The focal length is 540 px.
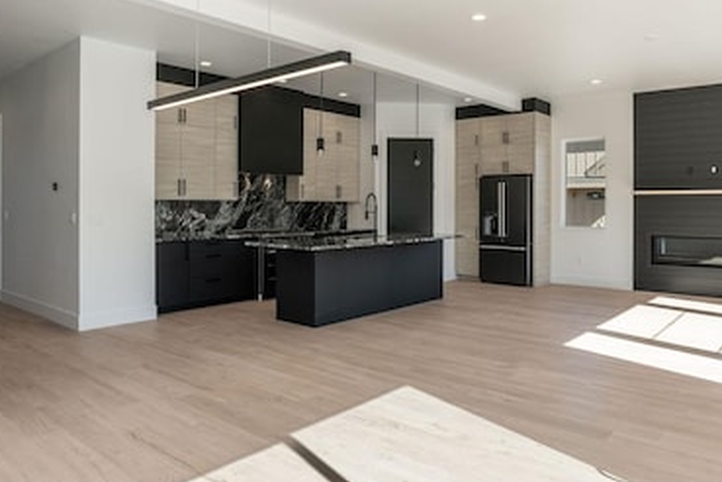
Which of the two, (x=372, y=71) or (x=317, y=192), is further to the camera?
(x=317, y=192)

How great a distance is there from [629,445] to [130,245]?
5.06 m

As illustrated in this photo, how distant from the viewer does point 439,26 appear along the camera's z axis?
5.08 meters

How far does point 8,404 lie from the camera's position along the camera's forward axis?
365 centimetres

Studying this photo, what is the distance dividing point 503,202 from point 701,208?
2.76m

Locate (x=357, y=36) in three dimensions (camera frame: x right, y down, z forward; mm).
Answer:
(-29, -2101, 5431)

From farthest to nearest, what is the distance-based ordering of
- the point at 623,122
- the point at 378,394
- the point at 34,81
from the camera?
1. the point at 623,122
2. the point at 34,81
3. the point at 378,394

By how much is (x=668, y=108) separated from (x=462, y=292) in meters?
4.00

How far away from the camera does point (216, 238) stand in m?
6.80

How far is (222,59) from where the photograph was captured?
6.26 m

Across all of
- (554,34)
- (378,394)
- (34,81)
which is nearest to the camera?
(378,394)

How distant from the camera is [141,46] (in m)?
5.75

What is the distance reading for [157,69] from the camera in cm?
633

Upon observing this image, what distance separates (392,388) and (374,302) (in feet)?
8.37

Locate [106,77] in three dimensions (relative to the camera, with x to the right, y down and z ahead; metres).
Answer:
(-2.57, -1.68, 5.59)

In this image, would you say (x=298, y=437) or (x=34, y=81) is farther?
(x=34, y=81)

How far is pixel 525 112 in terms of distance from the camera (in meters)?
8.34

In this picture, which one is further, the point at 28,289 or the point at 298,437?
the point at 28,289

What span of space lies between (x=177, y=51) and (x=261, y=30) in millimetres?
1720

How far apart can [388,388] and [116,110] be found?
13.3 ft

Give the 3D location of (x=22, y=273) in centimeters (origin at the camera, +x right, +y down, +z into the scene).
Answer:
(-398, 35, 671)

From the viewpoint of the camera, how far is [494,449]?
112 inches

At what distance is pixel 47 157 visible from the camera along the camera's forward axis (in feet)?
19.9
